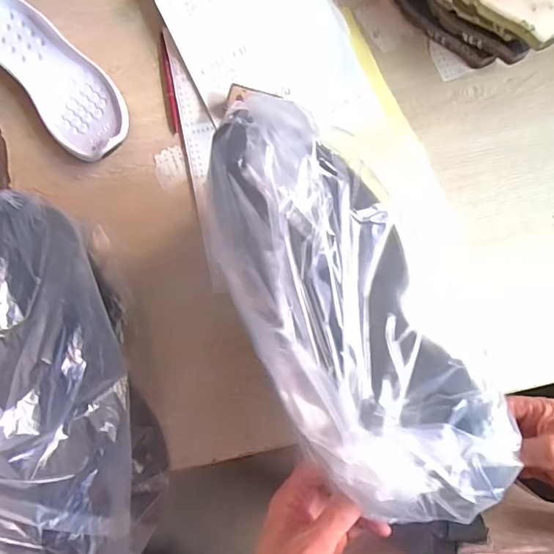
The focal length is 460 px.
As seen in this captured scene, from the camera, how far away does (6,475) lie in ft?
0.903

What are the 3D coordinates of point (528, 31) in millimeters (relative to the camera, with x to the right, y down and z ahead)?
(260, -254, 477)

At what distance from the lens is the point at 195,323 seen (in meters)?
0.540

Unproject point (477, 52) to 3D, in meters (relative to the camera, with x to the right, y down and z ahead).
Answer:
(0.250, -0.280, 0.574)

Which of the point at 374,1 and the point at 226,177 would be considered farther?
the point at 374,1

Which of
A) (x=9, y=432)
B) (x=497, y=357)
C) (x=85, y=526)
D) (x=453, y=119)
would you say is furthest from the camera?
(x=453, y=119)

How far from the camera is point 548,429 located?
1.307 ft

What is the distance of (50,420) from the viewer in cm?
28.4

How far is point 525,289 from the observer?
541 mm

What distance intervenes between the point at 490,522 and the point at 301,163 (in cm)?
35.9

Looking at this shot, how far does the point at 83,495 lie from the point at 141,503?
0.200m

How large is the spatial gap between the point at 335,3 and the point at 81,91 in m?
0.347

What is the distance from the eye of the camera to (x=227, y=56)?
58.4cm

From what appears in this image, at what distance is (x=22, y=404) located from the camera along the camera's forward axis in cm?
26.8

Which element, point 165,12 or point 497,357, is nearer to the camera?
point 497,357

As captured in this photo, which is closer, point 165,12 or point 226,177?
point 226,177

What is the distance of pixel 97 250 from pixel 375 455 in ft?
1.137

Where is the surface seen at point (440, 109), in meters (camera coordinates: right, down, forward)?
(0.206, -0.211, 0.581)

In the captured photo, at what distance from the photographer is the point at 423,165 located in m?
0.564

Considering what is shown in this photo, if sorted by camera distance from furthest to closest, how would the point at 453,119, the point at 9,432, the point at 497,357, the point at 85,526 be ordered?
1. the point at 453,119
2. the point at 497,357
3. the point at 85,526
4. the point at 9,432

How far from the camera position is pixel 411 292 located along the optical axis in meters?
0.537

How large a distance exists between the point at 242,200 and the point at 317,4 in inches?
17.06

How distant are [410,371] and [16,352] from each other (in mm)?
257
